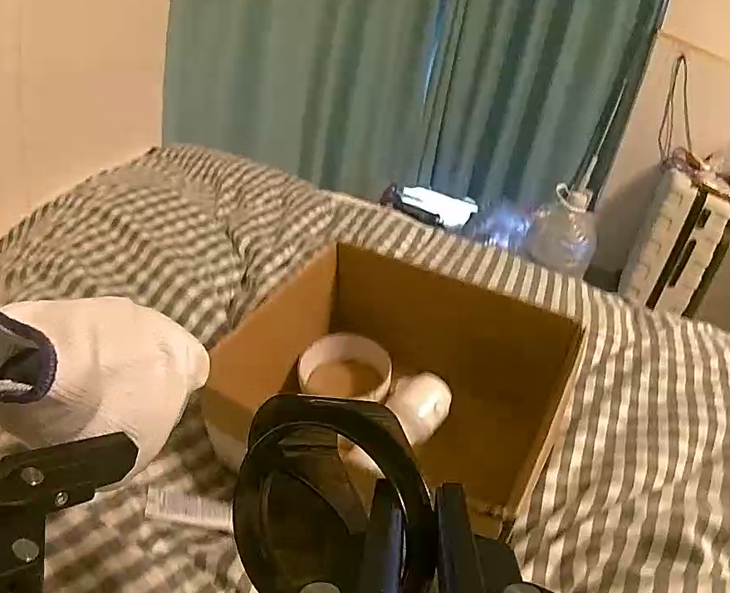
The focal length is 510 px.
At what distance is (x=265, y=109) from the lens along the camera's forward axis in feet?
4.599

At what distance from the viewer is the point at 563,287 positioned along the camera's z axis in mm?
623

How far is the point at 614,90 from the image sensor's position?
1.809 m

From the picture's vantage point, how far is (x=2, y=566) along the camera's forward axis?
7.9 centimetres

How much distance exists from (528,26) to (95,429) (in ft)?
7.246

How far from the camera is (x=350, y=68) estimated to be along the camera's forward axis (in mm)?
1658

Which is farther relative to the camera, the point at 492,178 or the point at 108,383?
the point at 492,178

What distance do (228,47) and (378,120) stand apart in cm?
95.7

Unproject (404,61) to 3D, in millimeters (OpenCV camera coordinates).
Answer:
(139, -970, 1976)

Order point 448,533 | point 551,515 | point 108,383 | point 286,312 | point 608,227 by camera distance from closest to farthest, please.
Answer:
point 448,533 → point 108,383 → point 551,515 → point 286,312 → point 608,227

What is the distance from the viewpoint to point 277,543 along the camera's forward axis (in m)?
0.127

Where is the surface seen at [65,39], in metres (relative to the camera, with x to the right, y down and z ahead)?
(-0.474, -0.422, 0.648)

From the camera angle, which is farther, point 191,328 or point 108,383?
point 191,328

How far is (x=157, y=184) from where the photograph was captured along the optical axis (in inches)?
24.17

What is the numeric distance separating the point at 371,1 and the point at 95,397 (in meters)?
1.715

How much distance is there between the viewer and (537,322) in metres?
0.398

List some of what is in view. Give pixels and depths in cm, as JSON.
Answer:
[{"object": "white bottle", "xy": [422, 395], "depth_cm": 40.0}, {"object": "dark translucent cup", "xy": [327, 503], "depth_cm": 12.4}, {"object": "open cardboard box", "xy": [467, 321], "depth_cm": 42.9}, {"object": "white tape roll", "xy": [345, 365], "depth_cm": 47.5}, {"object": "flat white packet", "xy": [190, 511], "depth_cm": 31.6}]

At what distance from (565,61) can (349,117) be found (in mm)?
906
